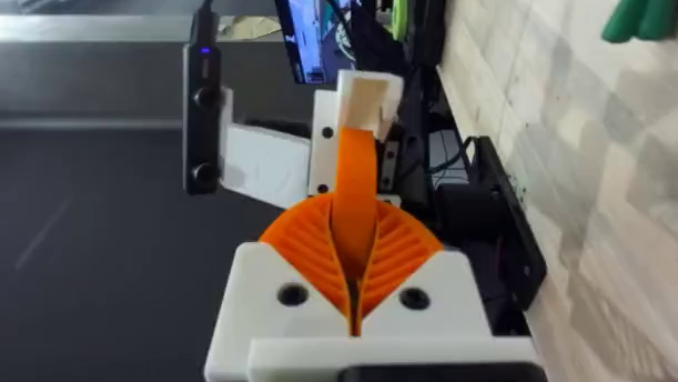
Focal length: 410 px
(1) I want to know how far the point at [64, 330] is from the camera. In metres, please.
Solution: around 2.14m
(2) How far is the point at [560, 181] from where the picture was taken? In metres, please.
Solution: around 0.32m
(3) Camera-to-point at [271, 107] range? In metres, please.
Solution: around 3.30m
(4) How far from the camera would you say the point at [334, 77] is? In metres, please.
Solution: around 1.79m
